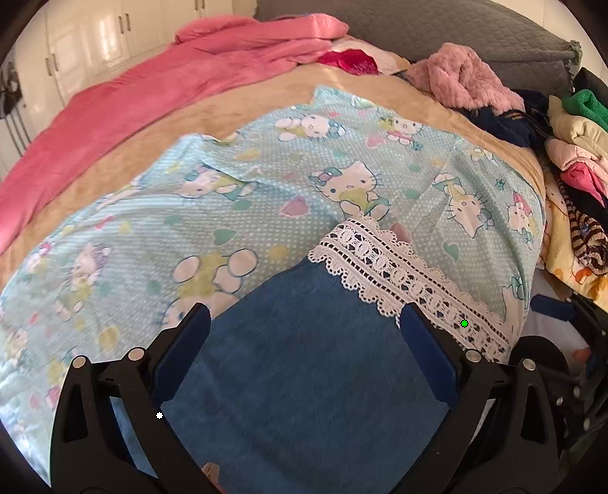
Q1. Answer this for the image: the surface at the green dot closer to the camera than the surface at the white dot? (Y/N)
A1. N

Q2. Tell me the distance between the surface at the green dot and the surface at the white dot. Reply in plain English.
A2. Measured in 3D, the distance from the surface at the green dot to the surface at the white dot is 8.1 inches.

